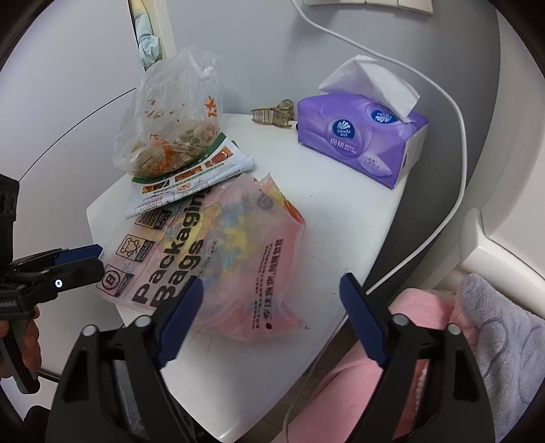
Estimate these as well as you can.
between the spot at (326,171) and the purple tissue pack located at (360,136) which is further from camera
spot at (326,171)
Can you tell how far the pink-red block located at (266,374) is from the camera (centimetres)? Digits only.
not in the image
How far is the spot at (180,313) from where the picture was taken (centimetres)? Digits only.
8.1
